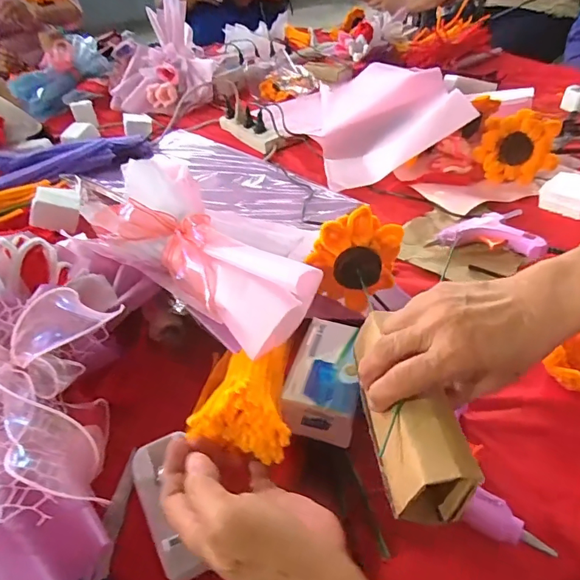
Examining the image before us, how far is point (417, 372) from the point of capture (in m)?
0.28

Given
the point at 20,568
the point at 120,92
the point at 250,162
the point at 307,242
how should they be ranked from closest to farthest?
the point at 20,568
the point at 307,242
the point at 250,162
the point at 120,92

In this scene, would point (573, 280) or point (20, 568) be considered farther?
point (573, 280)

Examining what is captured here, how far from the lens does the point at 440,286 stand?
1.055 feet

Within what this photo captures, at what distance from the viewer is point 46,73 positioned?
44.95 inches

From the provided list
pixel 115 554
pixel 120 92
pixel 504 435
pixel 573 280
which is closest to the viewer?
pixel 573 280

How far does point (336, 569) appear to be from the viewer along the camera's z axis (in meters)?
0.23

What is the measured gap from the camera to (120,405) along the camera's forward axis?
44.4 cm

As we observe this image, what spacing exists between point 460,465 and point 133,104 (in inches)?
43.33

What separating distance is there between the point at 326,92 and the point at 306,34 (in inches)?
17.12

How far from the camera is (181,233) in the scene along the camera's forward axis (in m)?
0.48

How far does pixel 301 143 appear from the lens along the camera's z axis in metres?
0.86

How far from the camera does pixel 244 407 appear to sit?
312 millimetres

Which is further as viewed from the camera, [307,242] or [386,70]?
[386,70]

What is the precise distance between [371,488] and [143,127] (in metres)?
0.87

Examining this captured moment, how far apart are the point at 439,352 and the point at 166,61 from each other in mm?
1086

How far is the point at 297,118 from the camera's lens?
106.1 cm

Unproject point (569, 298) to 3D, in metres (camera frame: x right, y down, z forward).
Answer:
(0.179, 0.005, 0.285)

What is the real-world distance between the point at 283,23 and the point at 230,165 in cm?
93.3

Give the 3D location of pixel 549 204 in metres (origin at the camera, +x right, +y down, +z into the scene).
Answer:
(0.380, -0.125, 0.650)

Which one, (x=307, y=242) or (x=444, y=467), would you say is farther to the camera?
(x=307, y=242)

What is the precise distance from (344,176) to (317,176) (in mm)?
51

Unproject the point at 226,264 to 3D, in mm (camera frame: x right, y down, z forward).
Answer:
(-61, -25, 430)
